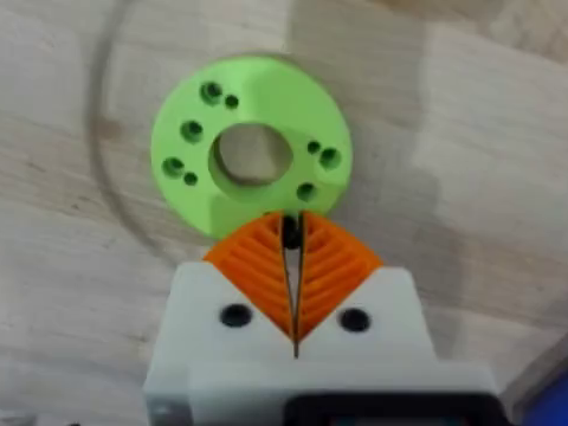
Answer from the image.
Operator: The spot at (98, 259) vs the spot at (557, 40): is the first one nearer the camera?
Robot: No.
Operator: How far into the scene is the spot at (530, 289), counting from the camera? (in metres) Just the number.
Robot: 0.248
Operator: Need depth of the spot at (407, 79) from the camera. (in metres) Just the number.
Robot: 0.197
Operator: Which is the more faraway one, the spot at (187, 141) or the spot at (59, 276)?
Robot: spot at (59, 276)
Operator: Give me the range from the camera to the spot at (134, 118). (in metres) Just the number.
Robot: 0.203
